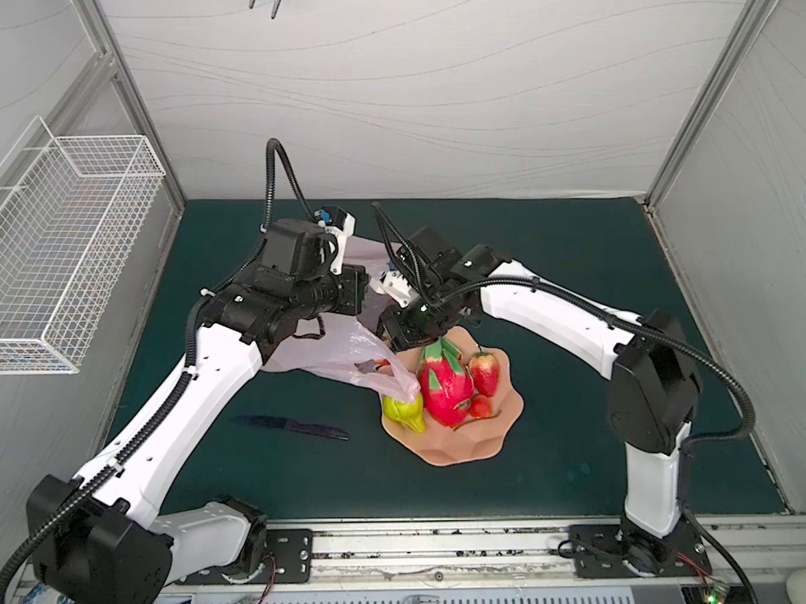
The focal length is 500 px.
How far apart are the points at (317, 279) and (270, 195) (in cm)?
12.9
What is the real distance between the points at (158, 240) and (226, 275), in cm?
72.3
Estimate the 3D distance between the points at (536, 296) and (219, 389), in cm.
35.7
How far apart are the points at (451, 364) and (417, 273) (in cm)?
23.6
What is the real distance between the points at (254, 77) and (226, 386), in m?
0.727
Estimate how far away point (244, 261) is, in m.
0.593
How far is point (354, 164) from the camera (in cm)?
120.4
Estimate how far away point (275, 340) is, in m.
0.536
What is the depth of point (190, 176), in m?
1.217
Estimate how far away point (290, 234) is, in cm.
57.1
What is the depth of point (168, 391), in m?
0.466
